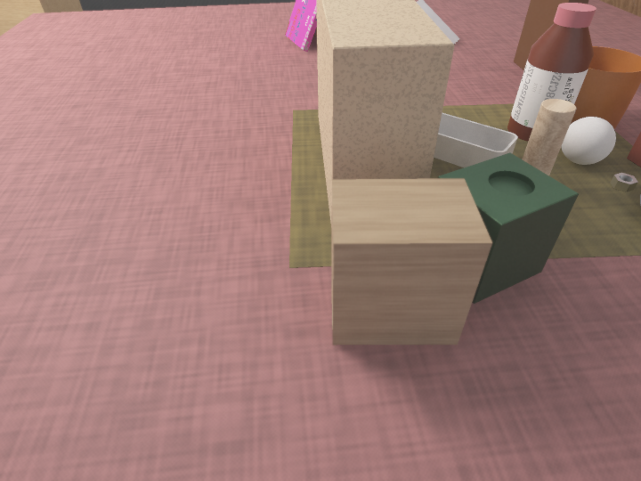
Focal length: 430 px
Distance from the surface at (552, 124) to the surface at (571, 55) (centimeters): 9.5
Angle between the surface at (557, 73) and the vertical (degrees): 1
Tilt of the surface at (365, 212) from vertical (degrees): 90
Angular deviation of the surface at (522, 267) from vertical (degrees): 0
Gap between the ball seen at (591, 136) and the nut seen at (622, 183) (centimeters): 1.9
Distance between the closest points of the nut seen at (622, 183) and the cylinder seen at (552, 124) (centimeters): 5.7
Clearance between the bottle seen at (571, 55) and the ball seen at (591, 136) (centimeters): 1.6
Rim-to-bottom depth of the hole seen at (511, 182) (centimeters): 0.4
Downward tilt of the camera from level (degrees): 42
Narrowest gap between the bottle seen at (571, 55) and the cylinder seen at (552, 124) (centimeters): 6.3
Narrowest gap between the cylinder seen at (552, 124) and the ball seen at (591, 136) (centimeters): 3.3
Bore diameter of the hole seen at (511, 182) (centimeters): 2.7
